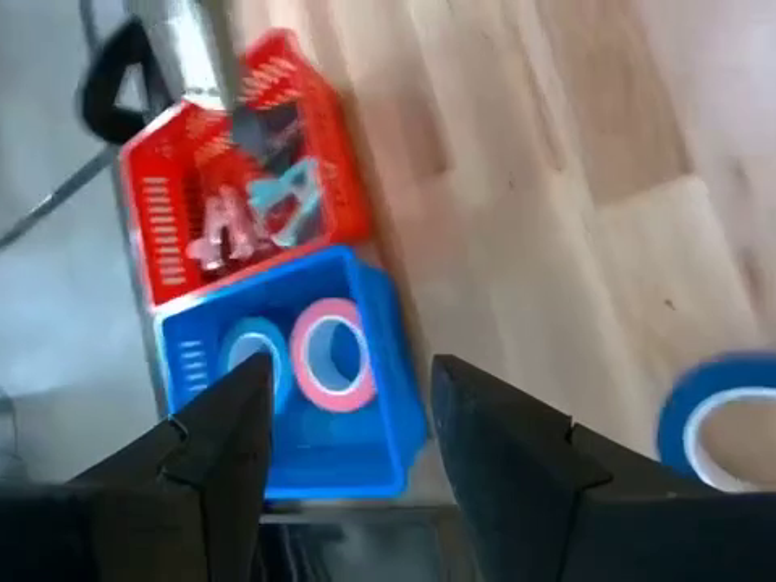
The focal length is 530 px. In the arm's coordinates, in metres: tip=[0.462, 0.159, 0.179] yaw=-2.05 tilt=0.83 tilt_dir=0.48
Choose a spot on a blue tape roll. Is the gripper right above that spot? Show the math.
Blue tape roll: at (747, 424)
Where the gripper would land: (586, 364)
Gap right in the picture ≈ 0.054 m
Gap up in the picture ≈ -0.022 m
Picture right, in the arm's axes = (cos(yaw), sin(yaw)) = (cos(-2.05), sin(-2.05)) = (-0.461, -0.887)
Picture up, in the arm's axes = (-sin(yaw), cos(yaw)) = (0.887, -0.461)
Move = gap right × picture right + gap up × picture up = 0.054 × (-0.461, -0.887) + (-0.022) × (0.887, -0.461) = (-0.044, -0.038) m
Goal = tip + move = (0.462, 0.159) + (-0.044, -0.038) = (0.418, 0.121) m
Distance to move = √((-0.044)² + (-0.038)²) = 0.058 m
Lined up (within 0.02 m)? 0.058 ≥ 0.02, so no
